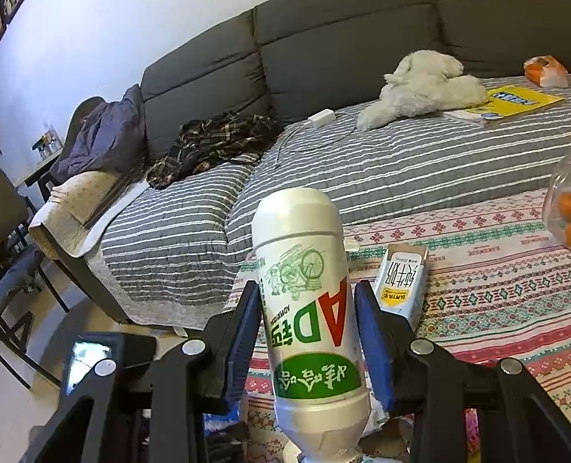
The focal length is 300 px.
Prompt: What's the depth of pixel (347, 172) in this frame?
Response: Approximately 47.2 centimeters.

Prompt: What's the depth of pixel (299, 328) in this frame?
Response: Approximately 9.9 centimeters.

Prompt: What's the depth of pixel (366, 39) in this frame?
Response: Approximately 72.1 centimeters.

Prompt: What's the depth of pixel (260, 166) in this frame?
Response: Approximately 71.7 centimeters.

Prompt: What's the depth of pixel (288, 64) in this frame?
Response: Approximately 82.9 centimeters.

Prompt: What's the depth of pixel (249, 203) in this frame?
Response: Approximately 54.5 centimeters.

